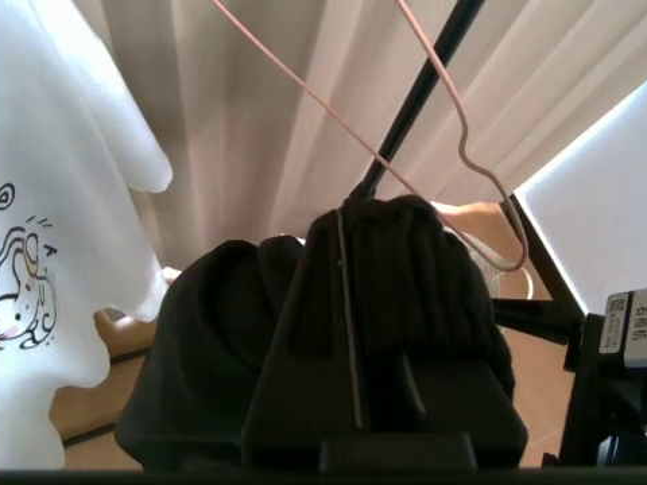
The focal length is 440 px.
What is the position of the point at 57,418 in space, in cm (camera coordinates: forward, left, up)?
(110.4, 66.9, -44.3)

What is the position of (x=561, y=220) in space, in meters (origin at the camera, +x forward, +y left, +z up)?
(1.534, -0.832, 0.079)

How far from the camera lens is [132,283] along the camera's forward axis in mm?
795

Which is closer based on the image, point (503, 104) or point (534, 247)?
point (503, 104)

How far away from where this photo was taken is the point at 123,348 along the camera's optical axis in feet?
3.971

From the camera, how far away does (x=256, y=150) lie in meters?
0.872

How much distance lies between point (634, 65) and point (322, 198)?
852 mm

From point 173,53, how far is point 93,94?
0.125 m

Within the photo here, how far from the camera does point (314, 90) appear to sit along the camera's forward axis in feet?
2.460

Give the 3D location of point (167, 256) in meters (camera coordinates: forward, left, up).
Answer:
(1.168, 0.410, -0.036)

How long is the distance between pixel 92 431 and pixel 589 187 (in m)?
1.605

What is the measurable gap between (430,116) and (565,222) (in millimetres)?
818

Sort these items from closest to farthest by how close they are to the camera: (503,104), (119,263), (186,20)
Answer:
(186,20), (119,263), (503,104)

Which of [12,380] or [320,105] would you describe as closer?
[12,380]

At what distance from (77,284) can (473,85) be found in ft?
2.779

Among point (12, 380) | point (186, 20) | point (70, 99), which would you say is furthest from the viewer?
point (12, 380)

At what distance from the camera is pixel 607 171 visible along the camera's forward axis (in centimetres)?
134.3

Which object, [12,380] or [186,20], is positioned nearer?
[186,20]

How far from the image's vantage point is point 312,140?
100.3 cm

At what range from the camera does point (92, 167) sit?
1.698 feet

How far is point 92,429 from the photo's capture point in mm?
1110

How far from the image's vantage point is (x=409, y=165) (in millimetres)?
1204

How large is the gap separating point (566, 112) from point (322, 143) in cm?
72.5
